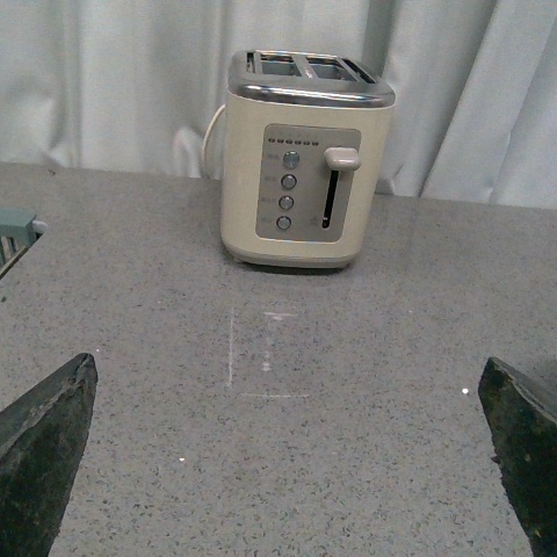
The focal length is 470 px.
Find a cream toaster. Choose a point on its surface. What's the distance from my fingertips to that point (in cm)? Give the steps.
Where the fingertips would meet: pixel (287, 369), depth ≈ 10.2 cm
Cream toaster: pixel (306, 115), depth ≈ 39.8 cm
Ahead = object depth - fingertip depth = 39.8 - 10.2 = 29.6 cm
Right of the fingertips ≈ 4.7 cm
Down from the fingertips ≈ -16.5 cm
Total distance = sqrt(ahead^2 + right^2 + down^2) = sqrt(29.6^2 + 4.7^2 + (-16.5)^2) = 34.2 cm
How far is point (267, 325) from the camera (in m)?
0.42
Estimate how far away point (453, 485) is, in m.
0.29
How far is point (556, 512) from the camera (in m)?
0.08
